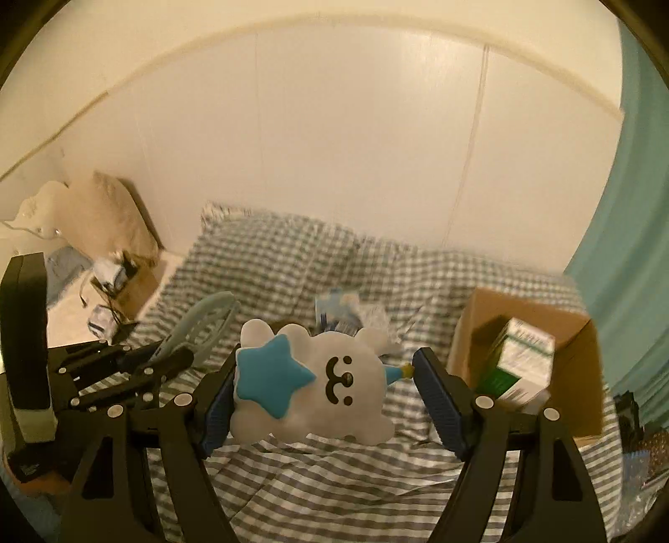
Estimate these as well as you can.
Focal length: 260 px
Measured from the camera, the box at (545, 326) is 273 mm away.
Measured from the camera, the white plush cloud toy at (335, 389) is 95 mm away.
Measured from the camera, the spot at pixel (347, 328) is 340 mm away.
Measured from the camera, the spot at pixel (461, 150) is 357 mm away.
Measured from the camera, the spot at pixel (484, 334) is 330 mm away.
